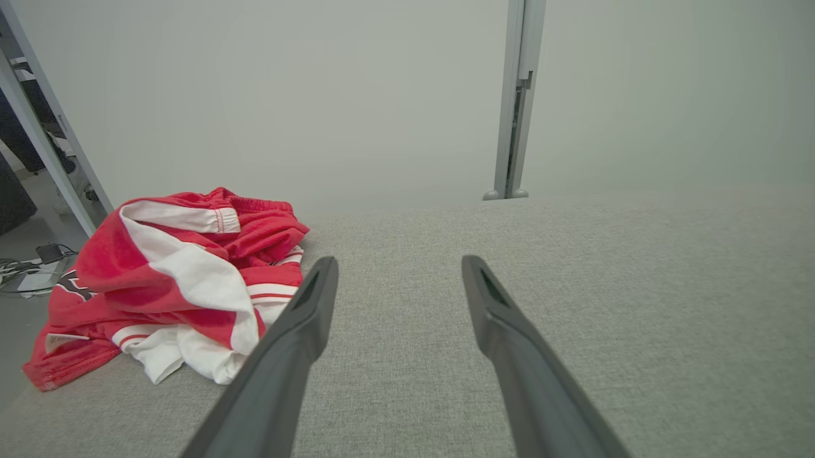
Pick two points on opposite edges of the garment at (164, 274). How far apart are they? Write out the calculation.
Actual size: about 13.3 cm
Edges: (161, 197), (168, 375)
Size in the image = sqrt((168 - 161)^2 + (375 - 197)^2) = 178 px
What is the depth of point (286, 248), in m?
0.306
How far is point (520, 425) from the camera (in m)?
0.063
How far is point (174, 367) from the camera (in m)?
0.220
